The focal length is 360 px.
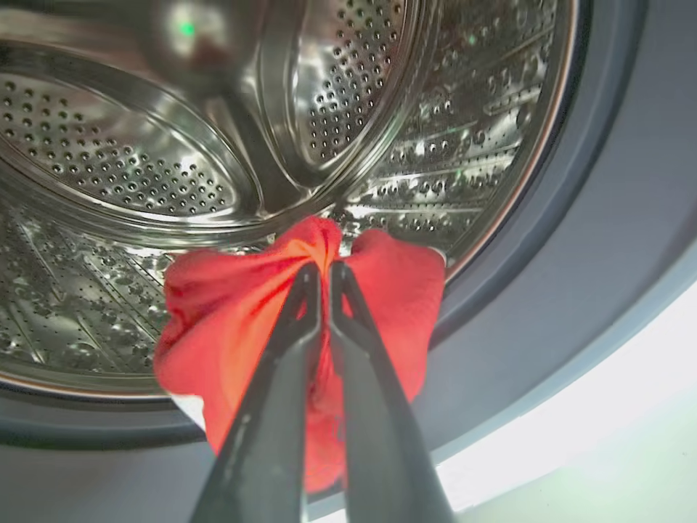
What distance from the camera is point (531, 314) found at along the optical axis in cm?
21.5

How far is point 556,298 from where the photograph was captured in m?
0.206

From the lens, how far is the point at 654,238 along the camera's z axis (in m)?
0.160

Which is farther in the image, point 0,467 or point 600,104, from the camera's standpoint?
point 600,104

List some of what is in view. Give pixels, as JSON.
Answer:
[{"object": "steel drum", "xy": [87, 159]}, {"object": "bright red garment", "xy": [218, 319]}]

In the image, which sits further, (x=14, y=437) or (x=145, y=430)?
(x=145, y=430)

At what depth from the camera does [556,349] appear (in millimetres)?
199

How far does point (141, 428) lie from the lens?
0.624ft

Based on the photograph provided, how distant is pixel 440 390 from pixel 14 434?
0.218 meters

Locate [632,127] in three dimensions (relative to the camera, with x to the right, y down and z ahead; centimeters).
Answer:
(12.8, -6.0, 16.1)

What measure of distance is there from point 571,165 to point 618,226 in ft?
0.153

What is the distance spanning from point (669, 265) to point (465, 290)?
115 mm

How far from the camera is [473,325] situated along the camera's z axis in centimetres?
23.9

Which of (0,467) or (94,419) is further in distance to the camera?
(94,419)

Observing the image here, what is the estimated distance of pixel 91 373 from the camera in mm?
194

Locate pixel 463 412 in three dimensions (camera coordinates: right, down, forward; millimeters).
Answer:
(68, 90, 217)

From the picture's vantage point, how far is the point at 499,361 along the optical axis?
21.9cm

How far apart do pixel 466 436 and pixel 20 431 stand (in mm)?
222
